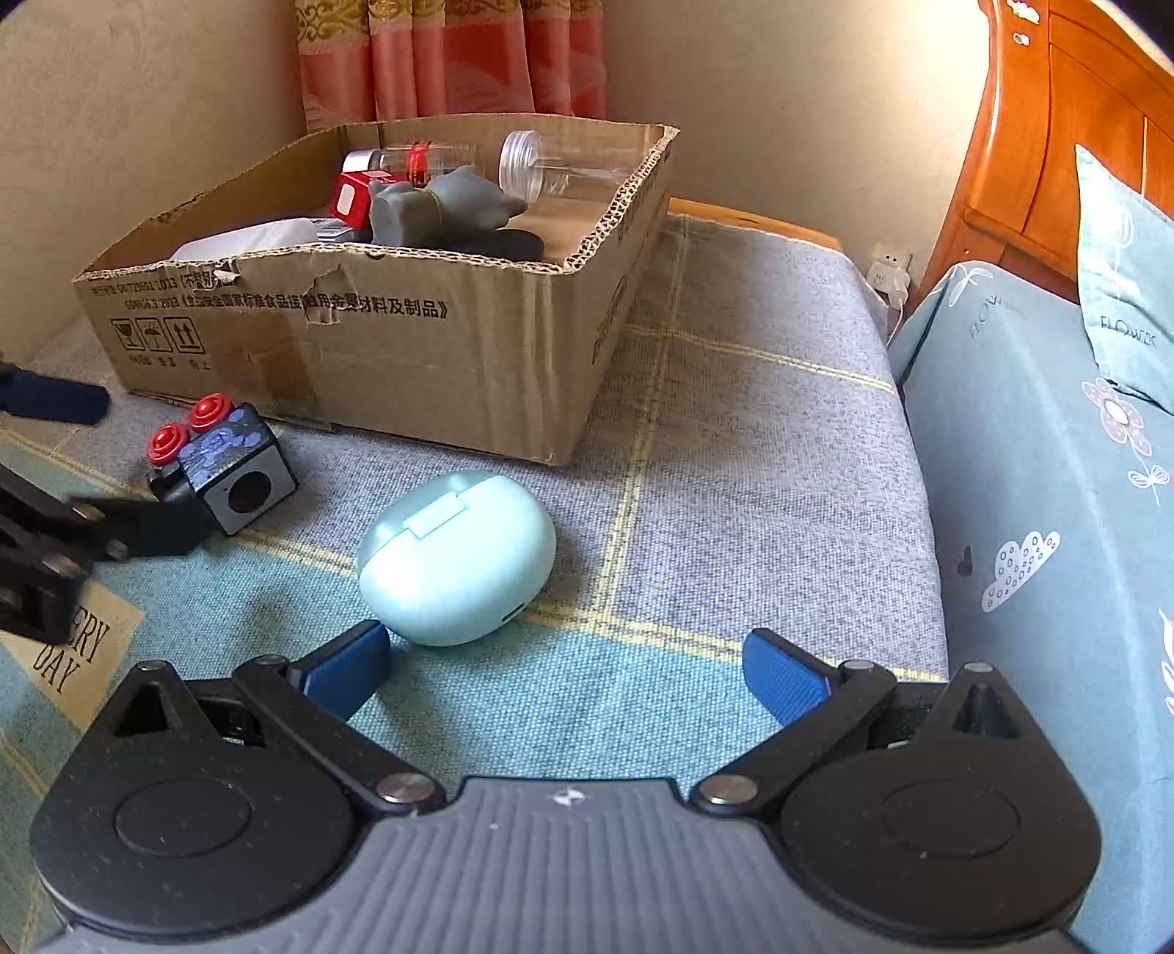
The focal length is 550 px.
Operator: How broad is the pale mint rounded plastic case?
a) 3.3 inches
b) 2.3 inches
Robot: b)
